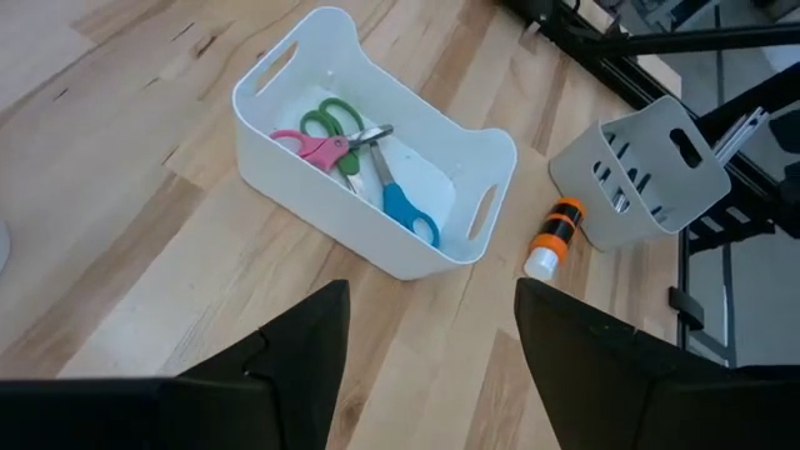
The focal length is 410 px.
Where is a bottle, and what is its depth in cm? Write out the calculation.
Pixel: (548, 245)
Edge pixels: (540, 229), (566, 245)
Span in pixels = sqrt((566 - 540)^2 + (245 - 229)^2) = 31 px
True span: about 3.0 cm
Distance from the camera = focal length * true span / span in pixels = 410 * 3.0 / 31 = 39.7 cm
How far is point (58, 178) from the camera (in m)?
0.26
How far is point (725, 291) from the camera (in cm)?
210.0
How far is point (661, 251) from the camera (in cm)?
51.6
